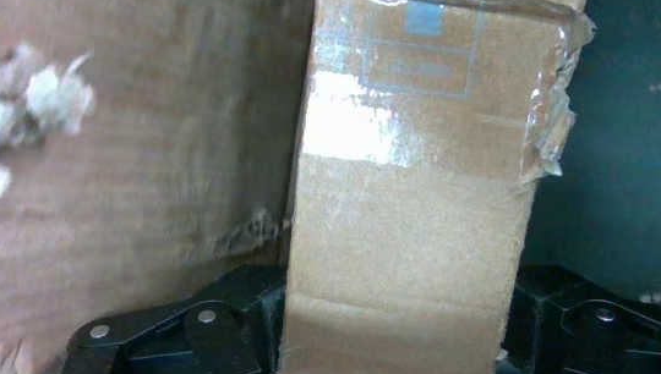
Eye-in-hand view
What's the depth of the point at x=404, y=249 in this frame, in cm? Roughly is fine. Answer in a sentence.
It's 12 centimetres away.
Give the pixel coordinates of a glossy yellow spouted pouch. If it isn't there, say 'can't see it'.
can't see it
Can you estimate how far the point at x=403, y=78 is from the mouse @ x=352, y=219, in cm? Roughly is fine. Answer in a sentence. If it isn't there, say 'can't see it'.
can't see it
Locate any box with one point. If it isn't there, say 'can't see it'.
x=414, y=234
